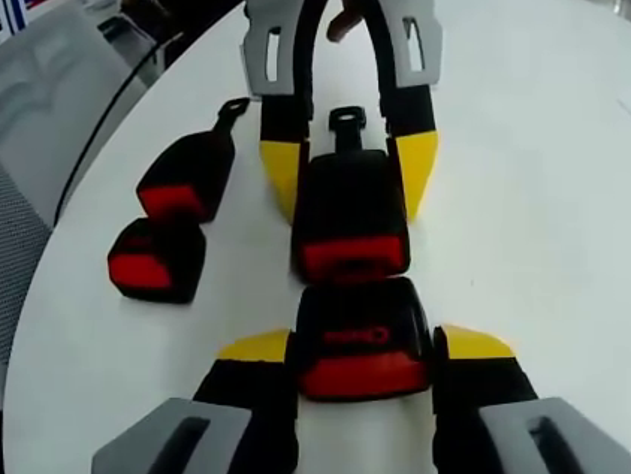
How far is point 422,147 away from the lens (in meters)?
0.14

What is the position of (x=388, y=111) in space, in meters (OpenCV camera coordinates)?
(0.033, -0.058, 0.135)

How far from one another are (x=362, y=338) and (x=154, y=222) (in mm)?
132

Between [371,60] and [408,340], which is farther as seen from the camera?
[371,60]

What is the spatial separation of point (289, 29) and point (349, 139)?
9.2 centimetres

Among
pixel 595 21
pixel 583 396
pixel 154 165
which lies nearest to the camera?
pixel 583 396

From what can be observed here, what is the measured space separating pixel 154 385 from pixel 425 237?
160 mm

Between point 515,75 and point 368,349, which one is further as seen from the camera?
point 515,75

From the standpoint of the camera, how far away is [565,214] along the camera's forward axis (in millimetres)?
144

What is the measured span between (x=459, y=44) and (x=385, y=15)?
28.1 centimetres

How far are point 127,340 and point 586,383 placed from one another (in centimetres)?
23.0

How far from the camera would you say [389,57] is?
0.406 ft

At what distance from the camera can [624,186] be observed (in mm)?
141

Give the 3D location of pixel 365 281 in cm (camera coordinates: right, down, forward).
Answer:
(2.0, 1.8, 12.5)

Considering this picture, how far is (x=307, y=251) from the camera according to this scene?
130mm

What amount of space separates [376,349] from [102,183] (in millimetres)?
282

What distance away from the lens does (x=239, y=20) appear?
0.55 m

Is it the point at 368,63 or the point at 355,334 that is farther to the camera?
the point at 368,63

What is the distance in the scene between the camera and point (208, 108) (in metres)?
0.29

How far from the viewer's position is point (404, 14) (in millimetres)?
110

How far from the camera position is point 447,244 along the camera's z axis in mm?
152

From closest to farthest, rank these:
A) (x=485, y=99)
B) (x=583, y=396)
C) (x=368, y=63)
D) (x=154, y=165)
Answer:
(x=583, y=396)
(x=154, y=165)
(x=485, y=99)
(x=368, y=63)

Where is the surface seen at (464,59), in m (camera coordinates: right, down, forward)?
(0.161, -0.193, 0.278)
